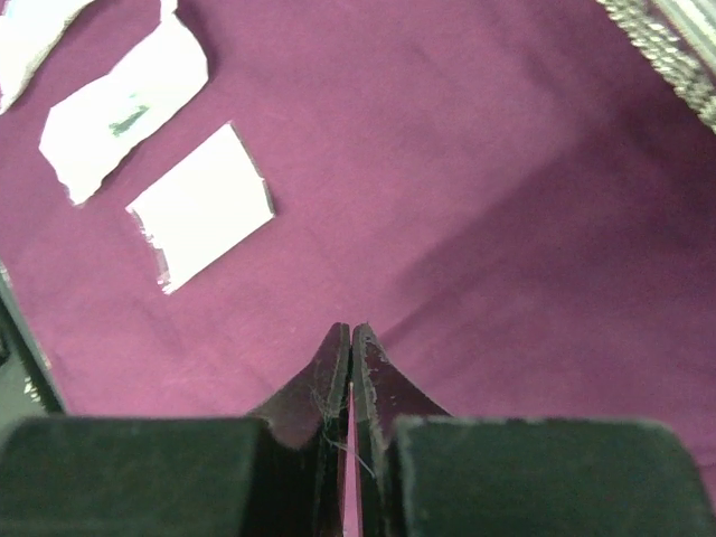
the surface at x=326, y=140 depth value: 0.190 metres
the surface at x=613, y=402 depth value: 0.153 metres
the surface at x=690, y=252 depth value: 0.141 metres
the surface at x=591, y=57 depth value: 0.147 metres
